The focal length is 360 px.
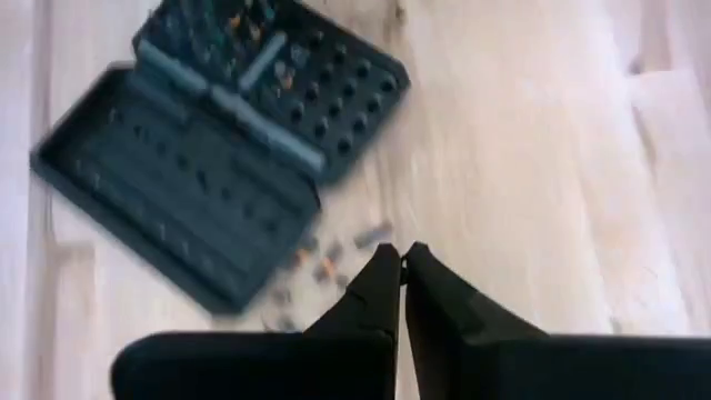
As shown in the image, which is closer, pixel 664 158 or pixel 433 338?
pixel 433 338

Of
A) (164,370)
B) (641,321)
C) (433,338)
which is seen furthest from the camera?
(641,321)

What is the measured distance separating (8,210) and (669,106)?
41.9 centimetres

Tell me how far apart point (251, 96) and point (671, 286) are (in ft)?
0.876

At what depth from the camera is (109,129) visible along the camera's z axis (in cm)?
22.7

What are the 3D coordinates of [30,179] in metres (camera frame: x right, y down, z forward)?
(-0.210, -0.016, 0.227)

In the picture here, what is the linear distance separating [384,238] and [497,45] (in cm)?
14.8

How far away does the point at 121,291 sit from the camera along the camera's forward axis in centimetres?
21.2

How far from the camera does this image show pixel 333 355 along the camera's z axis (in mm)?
35

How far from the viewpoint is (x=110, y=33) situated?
0.804ft

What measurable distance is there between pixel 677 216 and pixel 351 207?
0.191m

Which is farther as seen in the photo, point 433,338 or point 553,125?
point 553,125

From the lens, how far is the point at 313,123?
0.214 meters

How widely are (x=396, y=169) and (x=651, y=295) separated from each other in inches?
6.32

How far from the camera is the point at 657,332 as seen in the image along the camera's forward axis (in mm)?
196

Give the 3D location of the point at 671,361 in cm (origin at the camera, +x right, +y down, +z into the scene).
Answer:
(3.0, 1.5, 3.4)

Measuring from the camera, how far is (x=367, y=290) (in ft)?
0.244

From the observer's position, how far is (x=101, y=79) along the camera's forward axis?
0.772 ft

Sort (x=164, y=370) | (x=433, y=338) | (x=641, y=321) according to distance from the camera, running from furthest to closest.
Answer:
(x=641, y=321), (x=433, y=338), (x=164, y=370)

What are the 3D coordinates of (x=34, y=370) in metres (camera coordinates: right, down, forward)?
(-0.187, 0.096, 0.206)

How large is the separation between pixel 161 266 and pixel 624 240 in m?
0.271

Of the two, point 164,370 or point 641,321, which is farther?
point 641,321

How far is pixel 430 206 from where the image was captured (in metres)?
0.216
